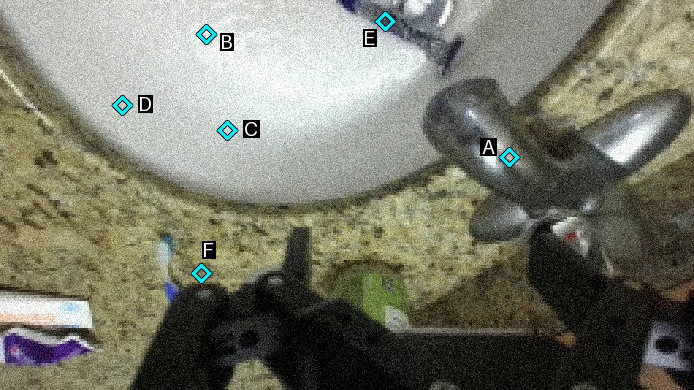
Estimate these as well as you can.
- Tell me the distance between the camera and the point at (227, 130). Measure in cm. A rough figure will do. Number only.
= 36
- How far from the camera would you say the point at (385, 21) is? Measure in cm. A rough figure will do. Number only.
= 35
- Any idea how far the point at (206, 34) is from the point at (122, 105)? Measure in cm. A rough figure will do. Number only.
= 9
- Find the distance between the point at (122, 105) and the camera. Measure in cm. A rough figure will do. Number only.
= 31
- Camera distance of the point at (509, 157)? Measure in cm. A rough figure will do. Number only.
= 19
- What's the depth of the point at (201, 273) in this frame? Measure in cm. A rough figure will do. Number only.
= 37
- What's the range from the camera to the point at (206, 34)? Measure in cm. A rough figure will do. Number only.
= 34
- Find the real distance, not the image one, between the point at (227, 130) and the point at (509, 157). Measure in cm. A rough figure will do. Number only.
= 26
